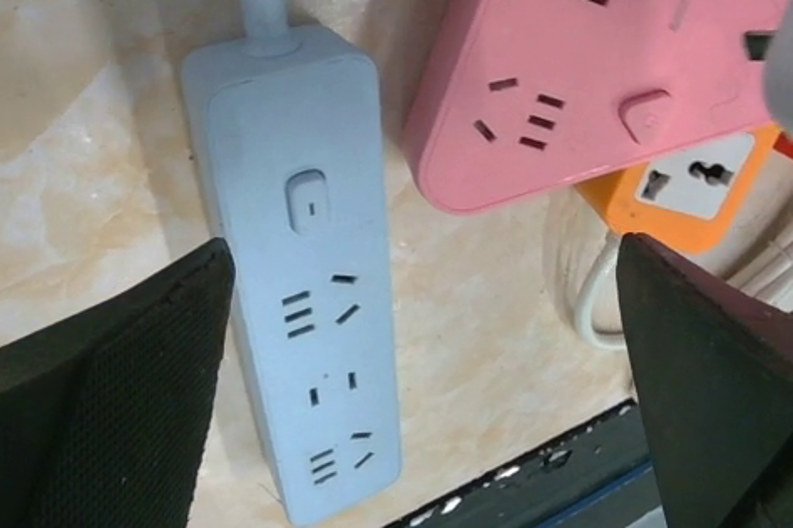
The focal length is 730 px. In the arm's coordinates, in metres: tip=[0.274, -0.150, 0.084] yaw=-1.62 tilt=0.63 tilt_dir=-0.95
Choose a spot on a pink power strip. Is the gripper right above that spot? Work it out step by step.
Pink power strip: at (593, 74)
Spot straight below the gripper: (343, 162)
Error right in the image ≈ 0.066 m
Error up in the image ≈ 0.016 m
Image right, in the arm's axes = (cos(yaw), sin(yaw)) = (cos(-1.62), sin(-1.62)) = (-0.049, -0.999)
Image up, in the arm's axes = (-sin(yaw), cos(yaw)) = (0.999, -0.049)
Move = error right × image right + error up × image up = 0.066 × (-0.049, -0.999) + 0.016 × (0.999, -0.049) = (0.013, -0.067) m
Target = tip + move = (0.274, -0.150) + (0.013, -0.067) = (0.287, -0.217) m
Distance to move = √(0.013² + (-0.067)²) = 0.068 m
Lined up (within 0.02 m)? 0.068 ≥ 0.02, so no
